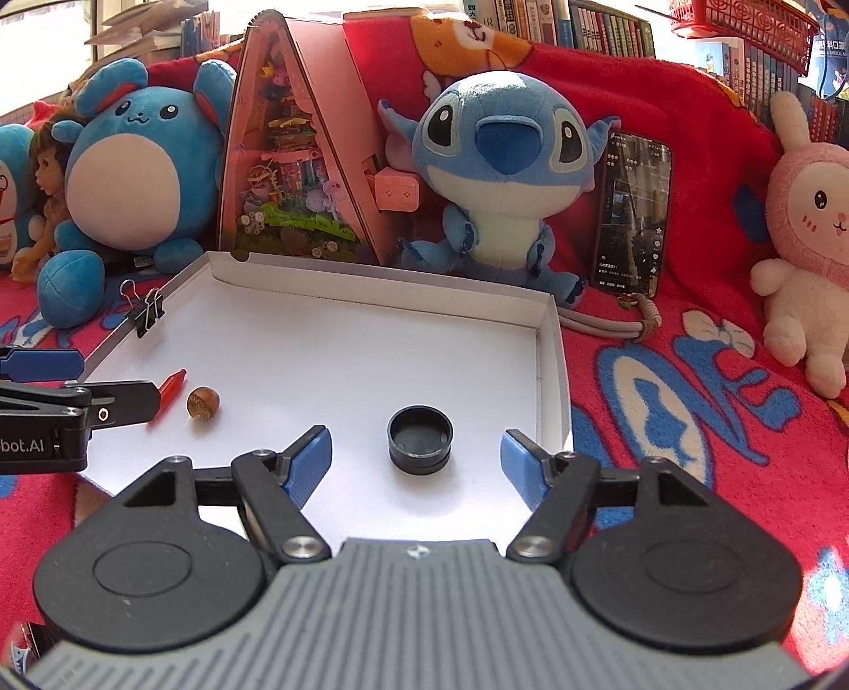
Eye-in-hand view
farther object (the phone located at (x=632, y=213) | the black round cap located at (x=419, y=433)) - The phone
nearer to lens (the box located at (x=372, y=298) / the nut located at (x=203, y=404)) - The nut
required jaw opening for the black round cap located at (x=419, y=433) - 0.034m
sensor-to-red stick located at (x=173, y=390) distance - 0.221m
